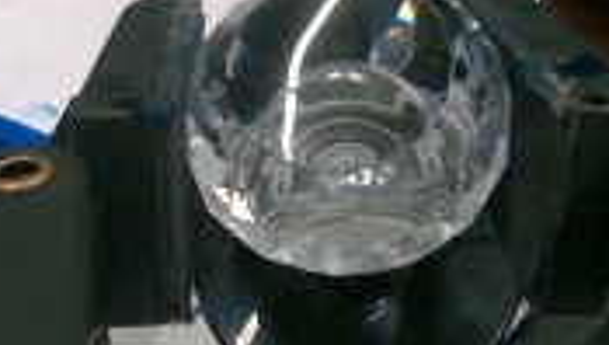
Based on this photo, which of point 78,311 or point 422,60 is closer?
point 78,311

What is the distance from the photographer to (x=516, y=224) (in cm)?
9.5

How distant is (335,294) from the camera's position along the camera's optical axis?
107 mm

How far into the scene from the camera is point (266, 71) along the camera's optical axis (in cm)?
8.7

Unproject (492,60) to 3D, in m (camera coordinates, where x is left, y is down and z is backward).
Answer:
(-0.022, -0.013, -0.088)

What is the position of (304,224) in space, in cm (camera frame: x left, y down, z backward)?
(0.0, 0.6, -8.7)

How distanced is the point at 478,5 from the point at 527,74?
0.073 ft

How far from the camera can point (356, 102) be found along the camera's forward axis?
3.37 inches

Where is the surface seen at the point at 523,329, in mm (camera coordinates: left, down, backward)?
(-32, 23, -113)

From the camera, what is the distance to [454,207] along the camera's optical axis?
86 millimetres

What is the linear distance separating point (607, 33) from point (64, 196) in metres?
0.14

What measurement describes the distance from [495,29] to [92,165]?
5.4cm

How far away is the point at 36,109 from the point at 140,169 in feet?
0.68

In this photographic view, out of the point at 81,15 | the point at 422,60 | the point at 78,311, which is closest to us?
the point at 78,311

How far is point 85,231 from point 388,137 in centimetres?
3.5

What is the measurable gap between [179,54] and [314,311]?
41mm

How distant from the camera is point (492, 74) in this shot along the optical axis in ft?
0.29

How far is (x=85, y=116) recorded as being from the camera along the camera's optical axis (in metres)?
0.08

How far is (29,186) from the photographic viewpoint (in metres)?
0.08

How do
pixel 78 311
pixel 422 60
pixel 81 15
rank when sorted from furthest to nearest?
pixel 81 15, pixel 422 60, pixel 78 311

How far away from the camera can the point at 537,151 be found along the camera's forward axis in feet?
0.28
